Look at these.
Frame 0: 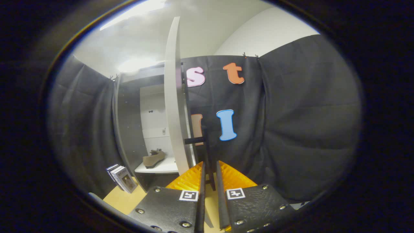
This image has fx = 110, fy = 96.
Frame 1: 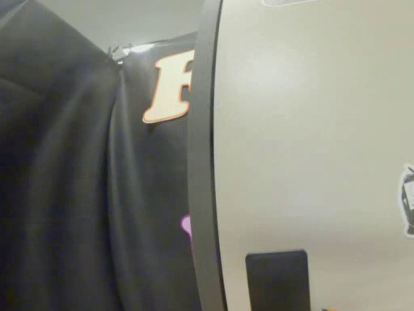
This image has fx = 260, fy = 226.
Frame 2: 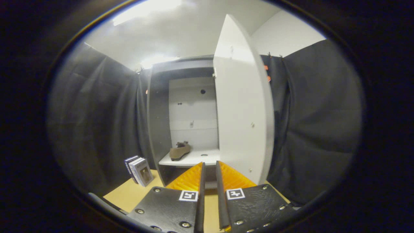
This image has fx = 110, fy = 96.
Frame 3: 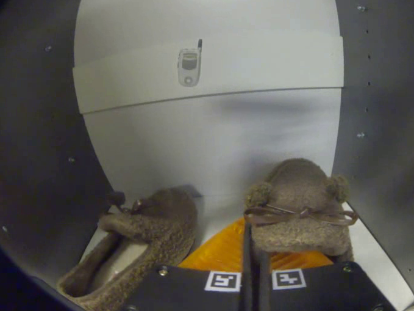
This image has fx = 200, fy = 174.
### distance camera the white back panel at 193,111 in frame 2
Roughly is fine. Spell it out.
seventy-seven centimetres

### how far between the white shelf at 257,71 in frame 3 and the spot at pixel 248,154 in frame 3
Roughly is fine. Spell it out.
eleven centimetres

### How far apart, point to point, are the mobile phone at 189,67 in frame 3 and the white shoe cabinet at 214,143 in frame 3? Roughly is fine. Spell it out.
ten centimetres

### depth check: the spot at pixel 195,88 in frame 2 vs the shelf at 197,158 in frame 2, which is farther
the spot at pixel 195,88 in frame 2

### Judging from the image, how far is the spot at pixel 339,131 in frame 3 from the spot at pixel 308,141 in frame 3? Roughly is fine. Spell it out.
five centimetres

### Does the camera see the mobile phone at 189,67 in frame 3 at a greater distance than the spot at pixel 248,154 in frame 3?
nope

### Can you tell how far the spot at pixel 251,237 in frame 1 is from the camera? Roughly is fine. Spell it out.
fourteen centimetres

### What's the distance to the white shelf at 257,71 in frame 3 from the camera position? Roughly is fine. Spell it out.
nineteen centimetres

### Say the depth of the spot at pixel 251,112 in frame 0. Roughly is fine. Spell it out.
eighty-six centimetres

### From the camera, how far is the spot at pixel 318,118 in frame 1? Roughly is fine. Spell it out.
sixteen centimetres

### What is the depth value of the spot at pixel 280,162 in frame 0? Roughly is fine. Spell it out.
sixty-seven centimetres

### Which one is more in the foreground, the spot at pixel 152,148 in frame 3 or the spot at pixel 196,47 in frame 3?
the spot at pixel 196,47 in frame 3

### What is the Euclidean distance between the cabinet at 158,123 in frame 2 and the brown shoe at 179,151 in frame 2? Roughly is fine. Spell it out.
twenty-two centimetres

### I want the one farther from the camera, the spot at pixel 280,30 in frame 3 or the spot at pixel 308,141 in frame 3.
the spot at pixel 308,141 in frame 3

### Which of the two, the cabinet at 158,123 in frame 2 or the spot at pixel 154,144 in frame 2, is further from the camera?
the cabinet at 158,123 in frame 2

